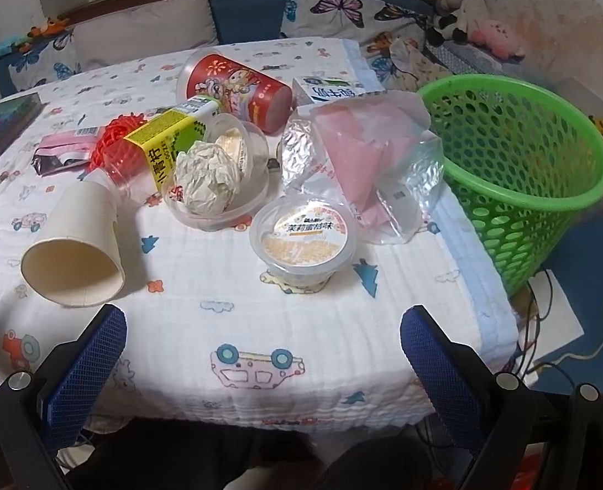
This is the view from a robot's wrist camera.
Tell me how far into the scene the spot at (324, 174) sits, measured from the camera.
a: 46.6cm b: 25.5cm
b
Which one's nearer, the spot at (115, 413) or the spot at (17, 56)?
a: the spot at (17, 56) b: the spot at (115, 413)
b
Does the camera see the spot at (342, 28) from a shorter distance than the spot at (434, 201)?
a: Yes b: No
b
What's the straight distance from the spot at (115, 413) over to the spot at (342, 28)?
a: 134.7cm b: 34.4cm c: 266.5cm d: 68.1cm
a
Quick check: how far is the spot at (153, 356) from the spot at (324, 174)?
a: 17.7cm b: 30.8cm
a
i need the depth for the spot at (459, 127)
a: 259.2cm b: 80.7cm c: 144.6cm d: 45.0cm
d
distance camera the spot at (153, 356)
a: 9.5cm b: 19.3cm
b
